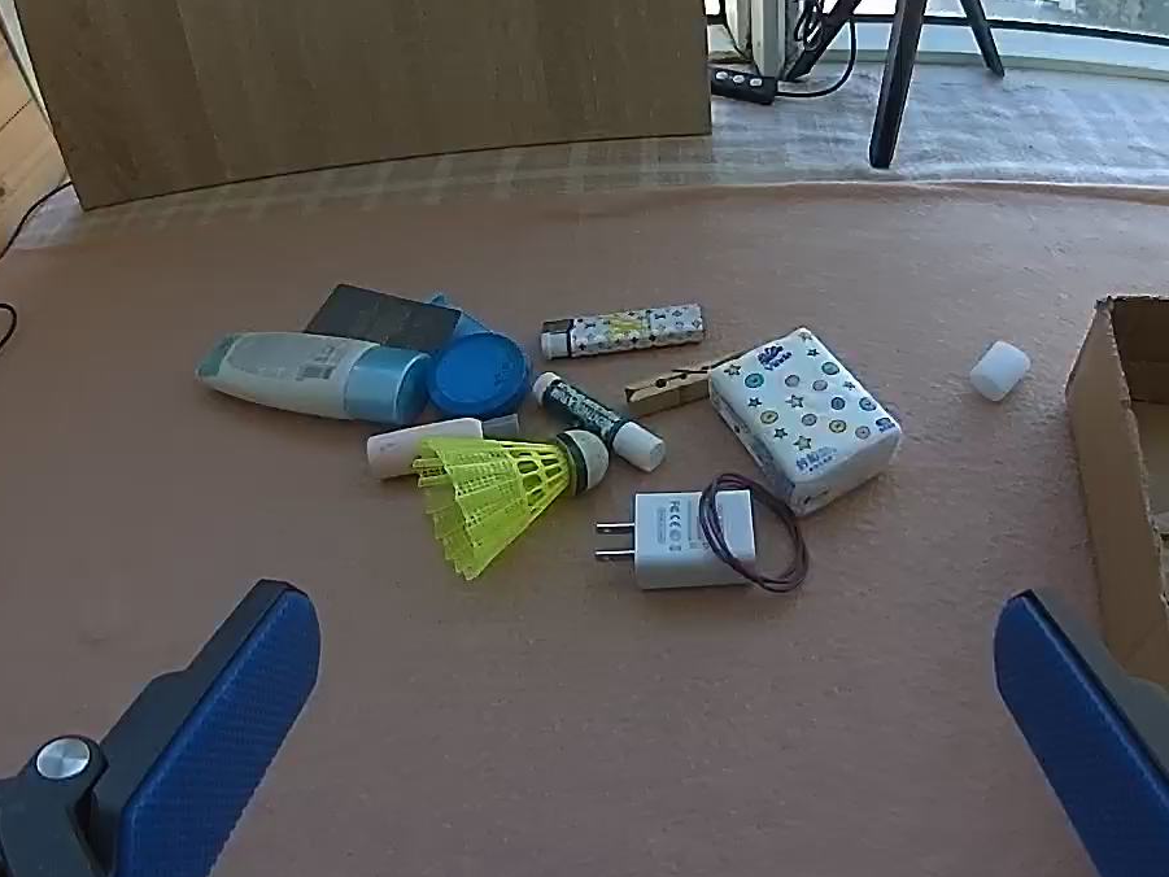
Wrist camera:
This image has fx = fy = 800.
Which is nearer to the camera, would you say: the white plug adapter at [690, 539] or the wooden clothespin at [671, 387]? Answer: white plug adapter
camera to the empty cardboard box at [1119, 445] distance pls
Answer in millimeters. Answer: 271
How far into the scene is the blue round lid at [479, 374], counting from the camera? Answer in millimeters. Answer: 373
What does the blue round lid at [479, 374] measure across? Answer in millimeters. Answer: 50
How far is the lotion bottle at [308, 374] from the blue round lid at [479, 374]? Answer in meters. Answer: 0.087
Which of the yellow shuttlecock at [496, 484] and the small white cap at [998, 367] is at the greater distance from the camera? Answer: small white cap
